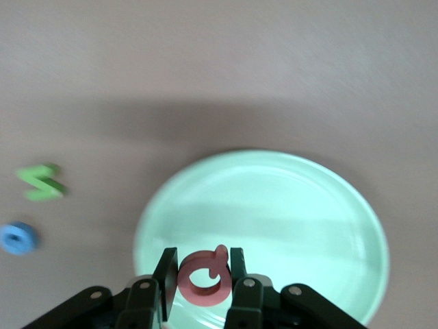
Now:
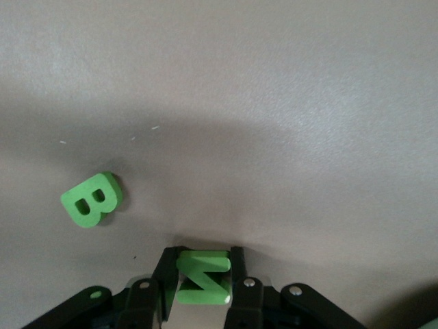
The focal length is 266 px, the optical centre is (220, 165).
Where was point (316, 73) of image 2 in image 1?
[67, 24]
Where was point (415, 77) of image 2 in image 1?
[131, 12]
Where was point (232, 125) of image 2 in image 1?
[28, 73]
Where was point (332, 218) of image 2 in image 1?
[109, 125]
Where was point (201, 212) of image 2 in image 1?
[29, 136]
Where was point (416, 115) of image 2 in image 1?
[141, 40]
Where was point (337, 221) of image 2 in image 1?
[113, 127]
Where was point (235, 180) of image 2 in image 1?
[42, 110]
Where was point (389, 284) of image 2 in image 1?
[160, 166]
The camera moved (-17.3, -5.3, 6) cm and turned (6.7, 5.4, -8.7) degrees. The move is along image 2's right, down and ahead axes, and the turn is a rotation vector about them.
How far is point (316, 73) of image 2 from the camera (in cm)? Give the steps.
In image 1: (67, 24)
Lens distortion: small
Corrected for the turn = (67, 24) rotated by (-6.7, -5.4, 8.7) degrees = (64, 32)
Shift in x = 64 - 316 = -252 px
Pixels from centre = 64 - 220 = -156 px
Depth = (focal length · move right - pixels from centre · move ahead) / shift = (266 · (-17.3) - (-156) · 6) / (-252) = (-4601.8 - (-936)) / (-252) = -3665.8 / (-252) = 14.5 cm
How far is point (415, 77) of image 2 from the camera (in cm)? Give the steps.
In image 1: (131, 12)
Lens distortion: small
Corrected for the turn = (131, 12) rotated by (-6.7, -5.4, 8.7) degrees = (130, 34)
Shift in x = 130 - 415 = -285 px
Pixels from centre = 130 - 220 = -90 px
Depth = (focal length · move right - pixels from centre · move ahead) / shift = (266 · (-17.3) - (-90) · 6) / (-285) = (-4601.8 - (-540)) / (-285) = -4061.8 / (-285) = 14.3 cm
